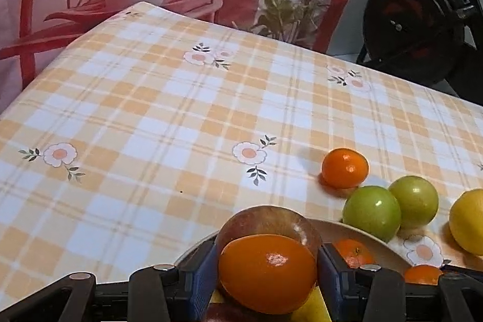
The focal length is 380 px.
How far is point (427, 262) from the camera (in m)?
0.291
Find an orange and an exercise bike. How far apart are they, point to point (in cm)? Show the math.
Orange: pixel (267, 272), depth ≈ 14.1 cm
Exercise bike: pixel (417, 18), depth ≈ 131.7 cm
Difference across the image ≈ 83.2 cm
Depth difference = 131.7 - 14.1 = 117.6 cm
Distance = sqrt(difference across the image^2 + depth difference^2) = sqrt(83.2^2 + 117.6^2) = 144.1 cm
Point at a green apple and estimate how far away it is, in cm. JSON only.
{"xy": [372, 210], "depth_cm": 26.8}
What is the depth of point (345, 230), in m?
0.262
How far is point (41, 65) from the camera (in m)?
0.524
